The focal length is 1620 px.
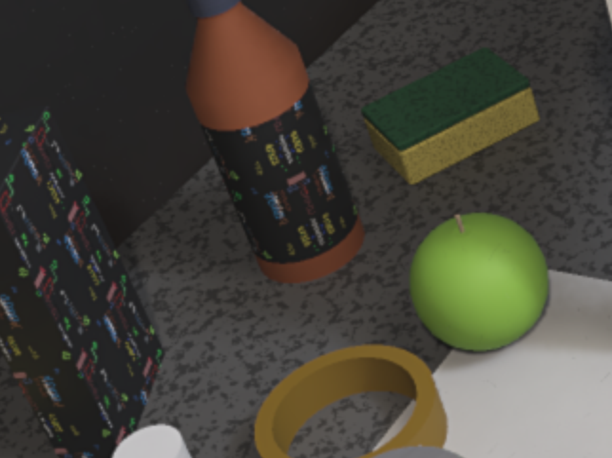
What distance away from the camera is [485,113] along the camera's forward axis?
99.9 cm

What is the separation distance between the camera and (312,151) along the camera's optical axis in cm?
92.1

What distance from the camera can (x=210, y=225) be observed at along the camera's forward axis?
104.2cm

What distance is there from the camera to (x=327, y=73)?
115.4cm

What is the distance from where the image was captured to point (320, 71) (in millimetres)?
1160

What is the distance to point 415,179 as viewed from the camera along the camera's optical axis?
100.2 centimetres

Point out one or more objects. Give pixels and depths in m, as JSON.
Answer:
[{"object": "sponge", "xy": [449, 114], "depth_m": 0.996}]

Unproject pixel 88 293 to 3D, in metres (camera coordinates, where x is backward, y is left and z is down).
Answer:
(-0.866, 0.115, 0.034)

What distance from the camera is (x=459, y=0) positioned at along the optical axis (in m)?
1.180

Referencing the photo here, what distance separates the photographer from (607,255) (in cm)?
89.1
